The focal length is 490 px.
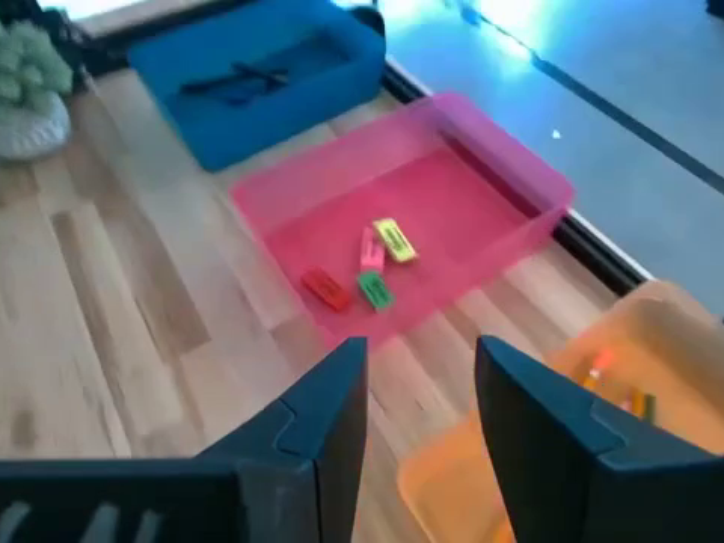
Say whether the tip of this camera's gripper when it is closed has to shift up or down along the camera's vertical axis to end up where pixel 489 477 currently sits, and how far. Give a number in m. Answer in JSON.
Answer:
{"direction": "down", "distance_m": 0.130}

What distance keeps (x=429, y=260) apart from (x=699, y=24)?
8.749 feet

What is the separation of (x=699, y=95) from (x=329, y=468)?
2479 mm

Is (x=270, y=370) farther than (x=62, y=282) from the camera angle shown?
No

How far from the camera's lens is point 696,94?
6.459ft

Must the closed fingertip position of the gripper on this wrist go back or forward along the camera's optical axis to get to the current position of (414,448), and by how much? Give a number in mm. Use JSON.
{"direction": "forward", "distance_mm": 254}

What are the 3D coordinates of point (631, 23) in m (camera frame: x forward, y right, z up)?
(2.312, 1.309, 1.208)

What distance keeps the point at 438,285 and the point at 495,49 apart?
7.159ft

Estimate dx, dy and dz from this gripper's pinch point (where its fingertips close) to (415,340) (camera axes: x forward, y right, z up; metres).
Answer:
(0.307, 0.031, -0.039)

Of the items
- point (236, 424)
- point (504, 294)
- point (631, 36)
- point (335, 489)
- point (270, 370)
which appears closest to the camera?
point (335, 489)

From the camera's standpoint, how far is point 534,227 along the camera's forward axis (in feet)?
1.324

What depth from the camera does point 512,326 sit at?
417mm

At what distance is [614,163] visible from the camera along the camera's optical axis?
1744mm

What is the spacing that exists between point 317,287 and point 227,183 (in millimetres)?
176

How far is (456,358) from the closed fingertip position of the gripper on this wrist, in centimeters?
30.6

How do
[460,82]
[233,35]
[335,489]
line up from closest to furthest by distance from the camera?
[335,489], [233,35], [460,82]

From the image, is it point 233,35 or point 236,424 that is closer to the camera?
point 236,424

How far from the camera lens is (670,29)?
2270mm

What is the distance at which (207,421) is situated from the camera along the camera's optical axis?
0.382 metres

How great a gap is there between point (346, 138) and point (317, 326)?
0.186 m

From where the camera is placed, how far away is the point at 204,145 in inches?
20.01

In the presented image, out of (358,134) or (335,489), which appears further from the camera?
(358,134)

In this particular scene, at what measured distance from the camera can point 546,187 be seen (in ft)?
1.454

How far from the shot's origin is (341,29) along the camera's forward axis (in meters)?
0.636

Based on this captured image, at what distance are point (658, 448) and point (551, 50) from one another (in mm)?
2526

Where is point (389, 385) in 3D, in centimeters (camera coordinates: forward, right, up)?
(39.3, 2.3, -9.2)

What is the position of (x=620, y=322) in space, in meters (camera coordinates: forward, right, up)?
(0.377, 0.205, -0.040)
